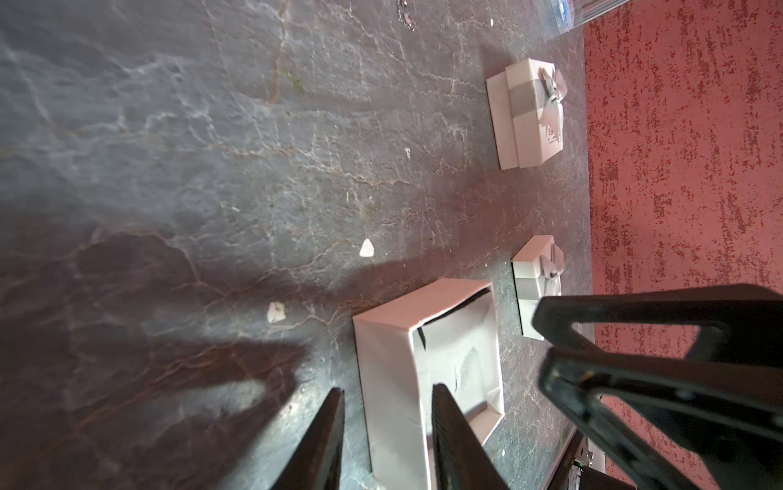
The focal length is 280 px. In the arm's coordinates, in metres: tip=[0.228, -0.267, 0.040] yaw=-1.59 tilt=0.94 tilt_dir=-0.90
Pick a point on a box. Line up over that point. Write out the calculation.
Box: at (428, 337)
Spot straight below the gripper: (336, 375)
Error right in the picture ≈ 0.027 m
Error up in the picture ≈ 0.015 m
Picture right, in the arm's axes = (cos(yaw), sin(yaw)) = (cos(-1.59), sin(-1.59)) = (-0.019, -1.000)
Picture up, in the arm's axes = (-sin(yaw), cos(yaw)) = (1.000, -0.019)
Move = error right · picture right + error up · picture up = 0.027 · (-0.019, -1.000) + 0.015 · (1.000, -0.019) = (0.014, -0.027) m
Goal = tip + move = (0.228, -0.267) + (0.014, -0.027) = (0.242, -0.294) m
Length of the move = √(0.014² + (-0.027)²) = 0.030 m
Lined up to begin with (within 0.02 m)? 0.030 ≥ 0.02, so no
